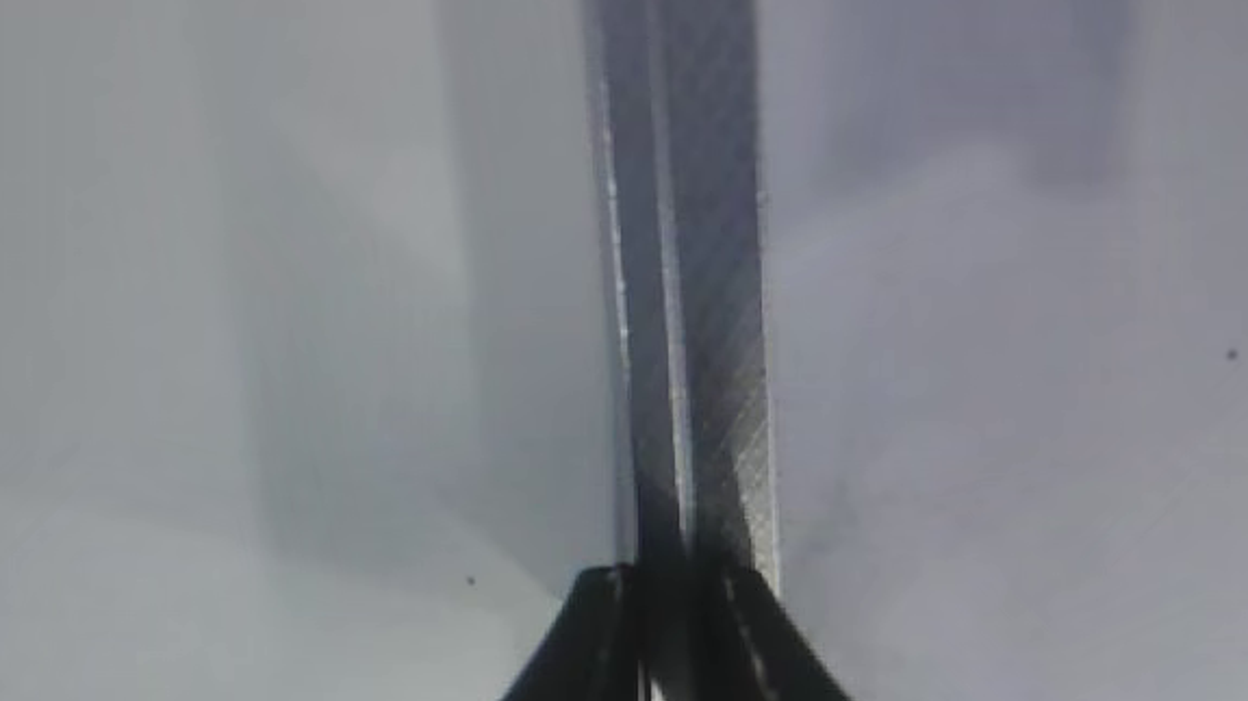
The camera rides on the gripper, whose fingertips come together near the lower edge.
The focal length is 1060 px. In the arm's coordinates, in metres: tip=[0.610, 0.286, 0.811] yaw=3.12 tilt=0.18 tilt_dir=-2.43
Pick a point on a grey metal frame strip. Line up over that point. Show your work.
Grey metal frame strip: pixel (682, 205)
Where the gripper would land: (672, 669)
Gap right in the image ≈ 0.001 m
Gap up in the image ≈ 0.052 m
Image right, in the arm's axes = (cos(yaw), sin(yaw)) = (cos(3.12), sin(3.12)) = (-1.000, 0.022)
Image up, in the arm's axes = (-sin(yaw), cos(yaw)) = (-0.022, -1.000)
Move = gap right * image right + gap up * image up = 0.001 * (-1.000, 0.022) + 0.052 * (-0.022, -1.000) = (-0.002, -0.052) m
Goal = tip + move = (0.610, 0.286) + (-0.002, -0.052) = (0.608, 0.234) m
Distance to move = sqrt((-0.002)^2 + (-0.052)^2) = 0.052 m
Lined up to begin with (within 0.02 m)? 0.052 >= 0.02, so no
